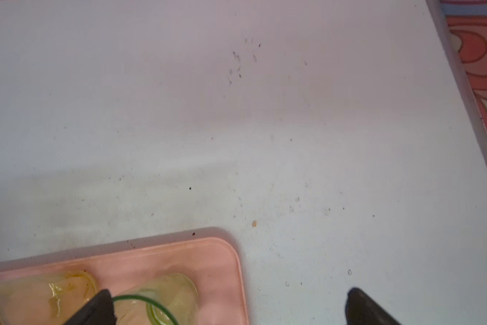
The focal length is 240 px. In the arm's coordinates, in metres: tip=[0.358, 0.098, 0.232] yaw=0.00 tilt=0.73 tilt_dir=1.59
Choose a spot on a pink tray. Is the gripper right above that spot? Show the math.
Pink tray: pixel (204, 258)
Where the gripper would land: (232, 257)
Gap right in the picture: about -0.034 m
Gap up in the picture: about -0.002 m
Picture right, in the arm's axes = (cos(yaw), sin(yaw)) = (cos(0.00), sin(0.00)) = (1.000, 0.000)
Picture up, in the arm's axes = (-sin(yaw), cos(yaw)) = (0.000, 1.000)
Move = gap right * picture right + gap up * picture up = -0.034 * (1.000, 0.000) + (-0.002) * (0.000, 1.000) = (-0.034, -0.002) m
Goal = tip + move = (0.358, 0.098) + (-0.034, -0.002) = (0.324, 0.096) m
Distance to move = sqrt((-0.034)^2 + (-0.002)^2) = 0.034 m
Lined up (within 0.02 m)? 0.034 >= 0.02, so no
